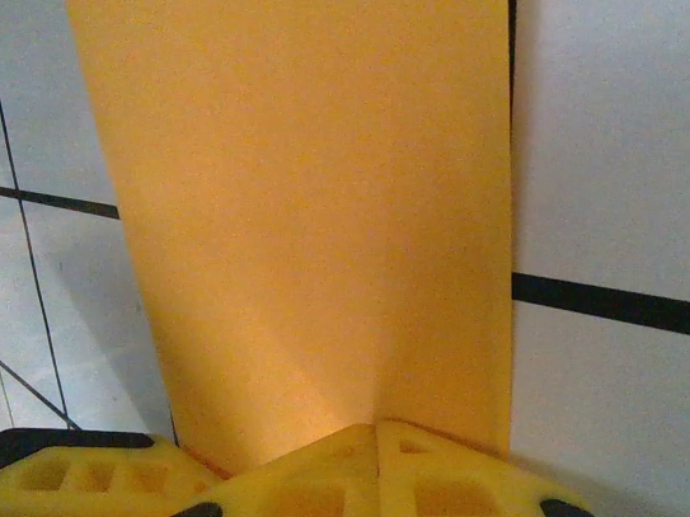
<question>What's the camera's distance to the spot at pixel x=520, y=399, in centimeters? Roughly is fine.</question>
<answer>7 centimeters</answer>
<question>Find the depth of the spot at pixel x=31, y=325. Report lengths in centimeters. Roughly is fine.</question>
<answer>23 centimeters</answer>
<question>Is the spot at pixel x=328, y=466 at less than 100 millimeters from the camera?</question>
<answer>yep</answer>
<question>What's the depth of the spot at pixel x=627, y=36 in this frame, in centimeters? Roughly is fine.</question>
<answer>5 centimeters</answer>
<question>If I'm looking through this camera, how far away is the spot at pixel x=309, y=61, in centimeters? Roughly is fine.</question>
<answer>8 centimeters</answer>
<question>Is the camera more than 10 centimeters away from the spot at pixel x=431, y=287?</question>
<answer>nope</answer>
